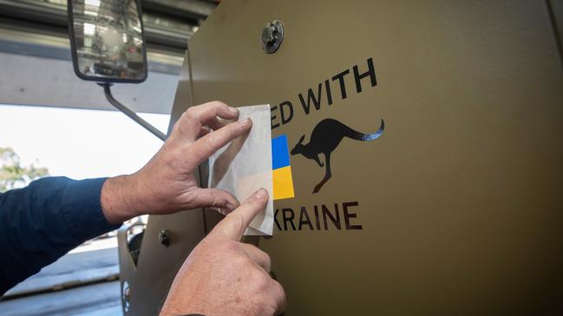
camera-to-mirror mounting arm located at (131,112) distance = 80 cm
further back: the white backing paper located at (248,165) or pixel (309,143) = the white backing paper located at (248,165)
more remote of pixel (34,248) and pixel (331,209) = pixel (34,248)
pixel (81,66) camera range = 73 cm
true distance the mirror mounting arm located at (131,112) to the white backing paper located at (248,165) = 40 cm
